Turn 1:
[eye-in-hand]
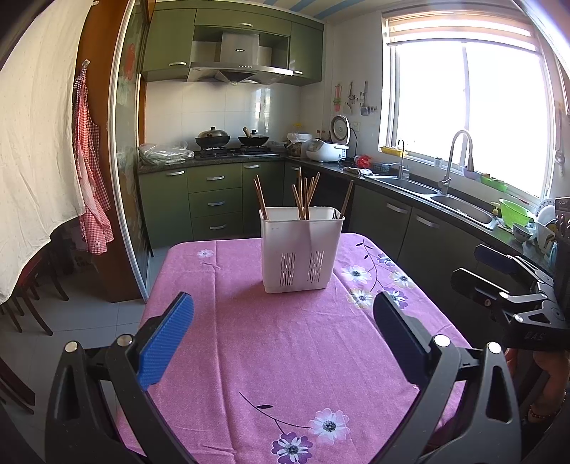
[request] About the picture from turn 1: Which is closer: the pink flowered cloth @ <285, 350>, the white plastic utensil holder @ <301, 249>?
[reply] The pink flowered cloth.
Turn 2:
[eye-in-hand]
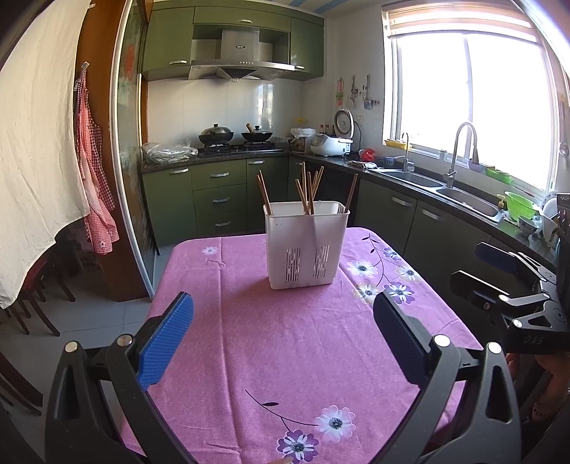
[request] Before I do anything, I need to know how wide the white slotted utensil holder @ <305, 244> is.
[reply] 136 mm.
